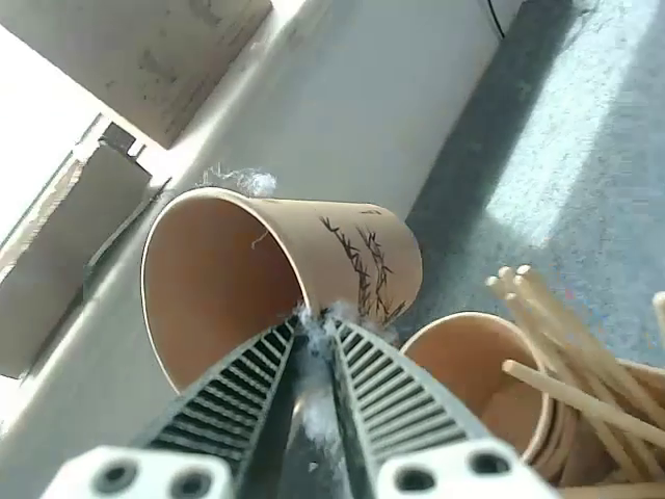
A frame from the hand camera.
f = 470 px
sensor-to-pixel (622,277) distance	361 mm
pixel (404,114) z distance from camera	548 mm
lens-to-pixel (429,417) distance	90 mm
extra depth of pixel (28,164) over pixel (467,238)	133 mm
